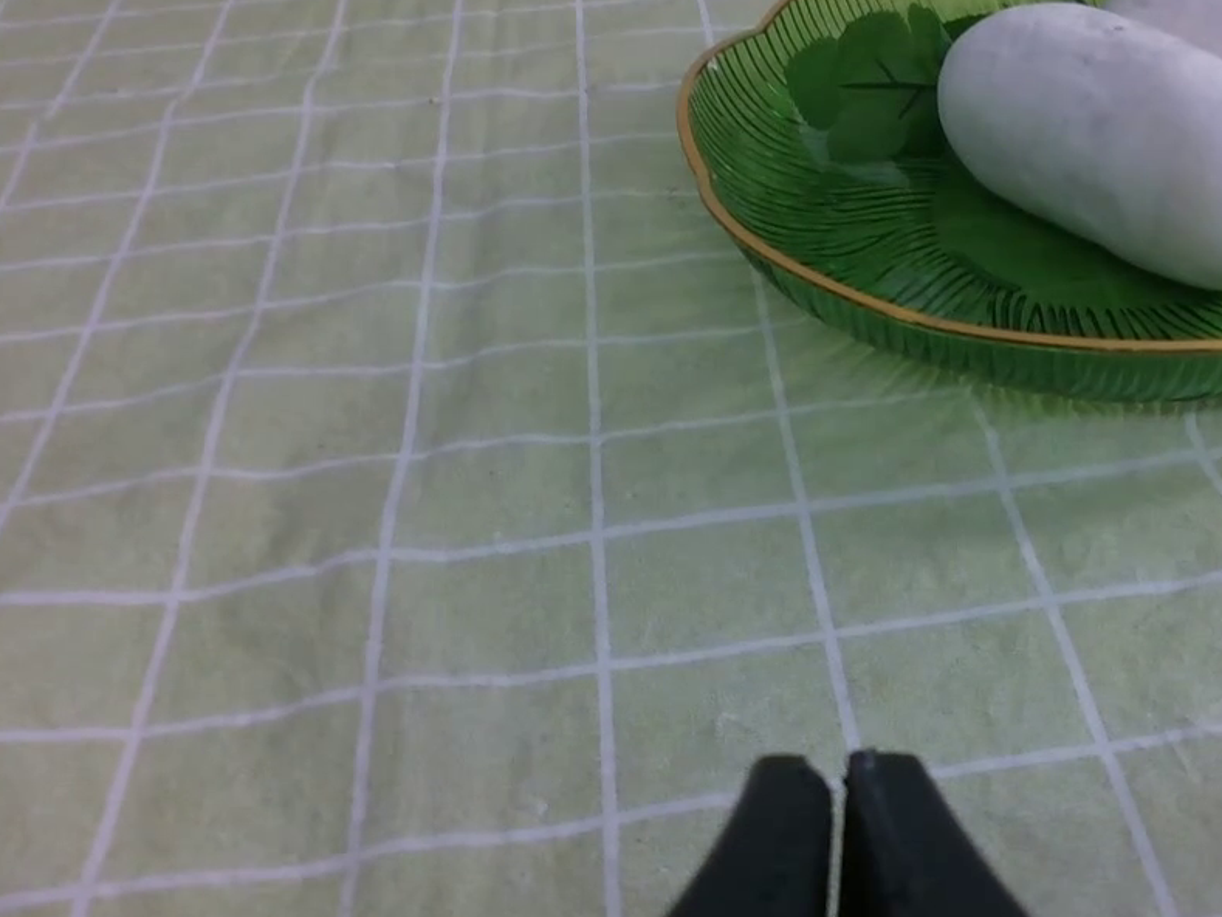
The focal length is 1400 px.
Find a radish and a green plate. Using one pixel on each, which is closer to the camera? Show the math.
Radish: pixel (1112, 127), depth ~ 36.1 cm
Green plate: pixel (899, 251), depth ~ 40.3 cm
Comparison: 36.1 < 40.3
Answer: radish
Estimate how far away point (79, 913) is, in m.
0.249
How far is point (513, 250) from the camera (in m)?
0.410
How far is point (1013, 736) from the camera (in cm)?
27.1
